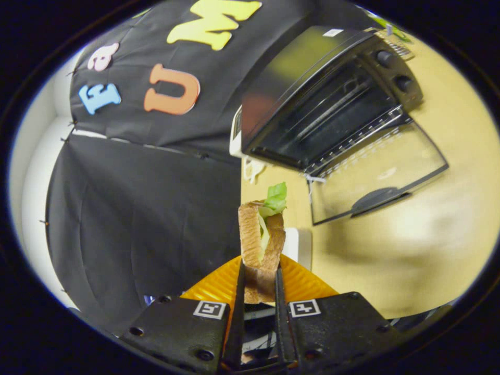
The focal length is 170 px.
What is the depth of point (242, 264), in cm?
11.4
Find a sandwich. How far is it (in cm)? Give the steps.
Position in the image: (256, 250)
Edge pixels: (240, 242), (284, 242)
Size in pixels = 284 - 240 = 44 px
True size ≈ 3.2 cm
Distance = focal length · true size / size in pixels = 170 · 3.2 / 44 = 12.4 cm
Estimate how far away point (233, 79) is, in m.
0.565
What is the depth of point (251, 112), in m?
0.305
